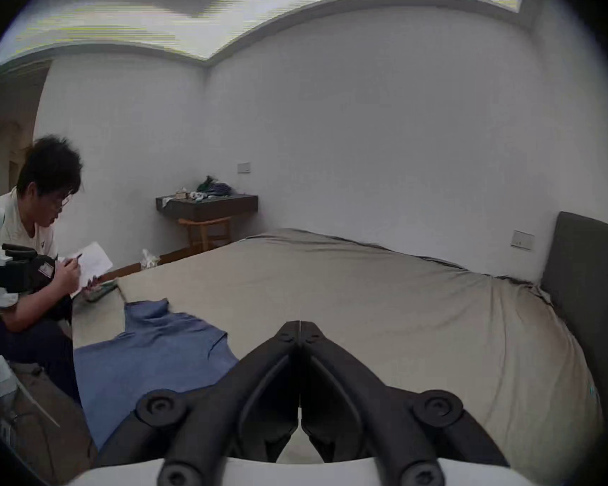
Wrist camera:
Q: Is the spot at (371, 330) more remote from the camera than the spot at (317, 255)? (Y/N)
A: N
Q: How far do you reckon the spot at (189, 346) is from the spot at (317, 255)?
A: Approx. 0.789m
Q: Pick the farther one: the spot at (189, 346) or the spot at (330, 152).
A: The spot at (330, 152)
